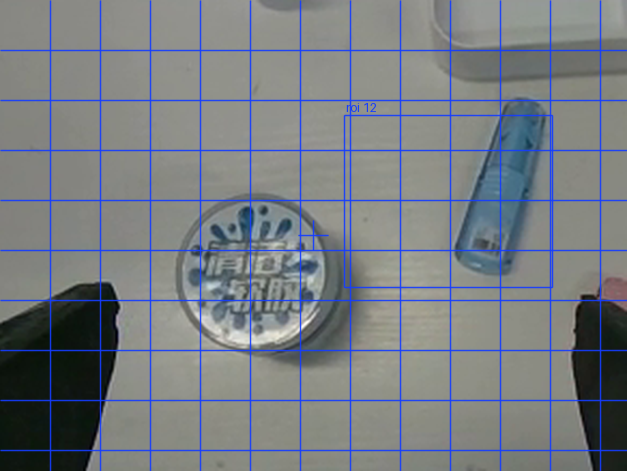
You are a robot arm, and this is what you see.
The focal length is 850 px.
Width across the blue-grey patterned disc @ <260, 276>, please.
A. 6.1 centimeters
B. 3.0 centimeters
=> A
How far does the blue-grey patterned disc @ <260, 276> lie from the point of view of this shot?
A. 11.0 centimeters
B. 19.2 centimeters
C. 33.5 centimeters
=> C
